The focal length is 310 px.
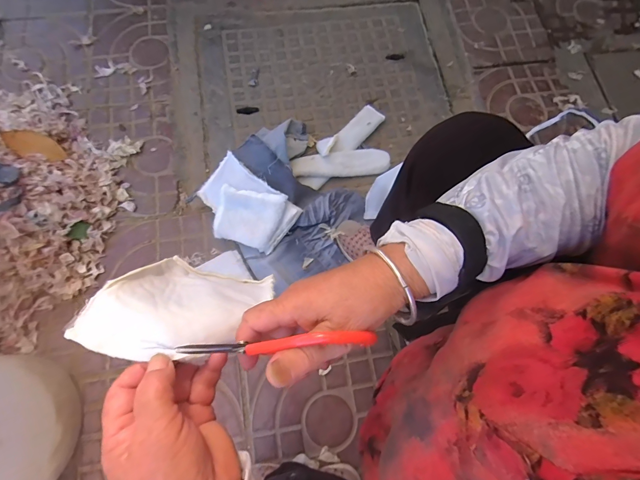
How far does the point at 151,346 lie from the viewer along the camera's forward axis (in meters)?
0.210

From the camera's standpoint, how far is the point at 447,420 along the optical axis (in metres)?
0.195

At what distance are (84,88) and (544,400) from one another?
1003 millimetres

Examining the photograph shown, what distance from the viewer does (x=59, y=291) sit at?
24.15 inches

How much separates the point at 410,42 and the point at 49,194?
2.956 feet

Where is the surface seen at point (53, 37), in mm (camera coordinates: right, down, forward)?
(-657, -498, 775)

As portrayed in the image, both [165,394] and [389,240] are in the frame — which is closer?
[165,394]

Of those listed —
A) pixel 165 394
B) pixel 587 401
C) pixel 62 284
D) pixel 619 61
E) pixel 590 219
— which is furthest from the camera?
pixel 619 61

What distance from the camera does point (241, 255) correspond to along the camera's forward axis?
655mm

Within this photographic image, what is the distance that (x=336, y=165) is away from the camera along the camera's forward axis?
0.693 m

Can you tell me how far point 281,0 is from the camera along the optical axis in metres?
0.831

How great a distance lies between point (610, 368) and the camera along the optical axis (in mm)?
148

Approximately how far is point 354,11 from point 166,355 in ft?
3.118

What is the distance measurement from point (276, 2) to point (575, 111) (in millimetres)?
781

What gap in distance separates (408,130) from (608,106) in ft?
1.427

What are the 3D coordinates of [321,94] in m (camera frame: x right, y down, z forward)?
(0.004, -0.355, 0.766)

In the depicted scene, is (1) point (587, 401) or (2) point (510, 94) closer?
(1) point (587, 401)

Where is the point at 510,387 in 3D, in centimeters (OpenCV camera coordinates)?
(11.0, 8.5, 18.1)

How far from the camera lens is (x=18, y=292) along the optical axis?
60.4 centimetres

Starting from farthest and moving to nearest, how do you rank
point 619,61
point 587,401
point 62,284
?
point 619,61 > point 62,284 > point 587,401

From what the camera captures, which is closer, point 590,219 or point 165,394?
point 165,394

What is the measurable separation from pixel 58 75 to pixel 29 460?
80.0cm

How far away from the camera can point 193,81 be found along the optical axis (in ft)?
2.514
